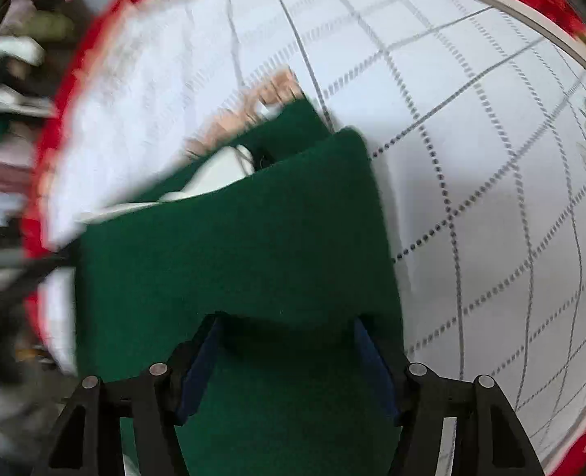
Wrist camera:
What's the distance from my viewpoint to the point at column 481, row 353, in inches? -> 5
Work out how far the garment at column 248, row 242 is from the camera's viewpoint. In inches, please. -> 4
Camera-to-point at column 448, row 313 range, in inches? -> 5
How far does the point at column 249, row 229 sit from the point at column 137, row 266, in inches? -> 3
Distance of the point at column 137, row 266 from the lens, in inches? -> 5
Work out how far the point at column 304, row 307 is from the camera's viewpoint. In inches, please. -> 4
How far away from the viewer does the point at column 108, row 129 sit, in inches? -> 9
